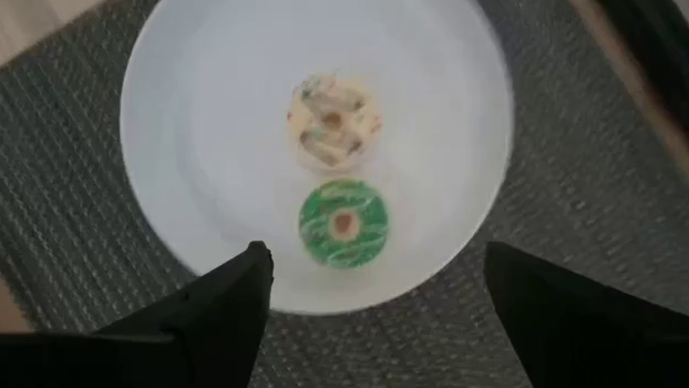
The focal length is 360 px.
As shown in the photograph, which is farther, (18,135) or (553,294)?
(18,135)

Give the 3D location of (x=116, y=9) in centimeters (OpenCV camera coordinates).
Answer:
(-12.7, -10.3, 20.1)

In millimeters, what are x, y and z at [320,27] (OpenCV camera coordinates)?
(-13, -91, 197)

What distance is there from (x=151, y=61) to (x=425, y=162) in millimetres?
151

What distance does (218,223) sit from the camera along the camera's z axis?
187mm

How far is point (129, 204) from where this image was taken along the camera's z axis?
198 mm

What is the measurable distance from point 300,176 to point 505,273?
0.123m

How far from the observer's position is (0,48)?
0.200 meters

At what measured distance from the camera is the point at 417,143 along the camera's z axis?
0.193 meters

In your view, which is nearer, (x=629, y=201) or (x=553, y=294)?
(x=553, y=294)

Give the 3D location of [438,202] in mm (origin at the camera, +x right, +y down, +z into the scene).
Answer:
(49, 4, 187)

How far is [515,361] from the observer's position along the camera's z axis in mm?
196

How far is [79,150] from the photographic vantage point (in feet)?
0.652

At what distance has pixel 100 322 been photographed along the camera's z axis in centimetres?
19.6

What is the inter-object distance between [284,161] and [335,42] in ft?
0.232

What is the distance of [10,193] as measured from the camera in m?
0.198

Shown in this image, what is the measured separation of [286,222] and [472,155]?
103 mm

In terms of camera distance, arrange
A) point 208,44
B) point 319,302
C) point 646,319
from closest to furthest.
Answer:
1. point 646,319
2. point 319,302
3. point 208,44

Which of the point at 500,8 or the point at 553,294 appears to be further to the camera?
the point at 500,8

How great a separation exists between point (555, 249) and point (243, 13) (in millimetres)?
216

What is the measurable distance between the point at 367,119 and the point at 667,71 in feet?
0.573

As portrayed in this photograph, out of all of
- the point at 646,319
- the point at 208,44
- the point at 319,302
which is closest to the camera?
the point at 646,319

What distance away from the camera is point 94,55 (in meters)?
0.200
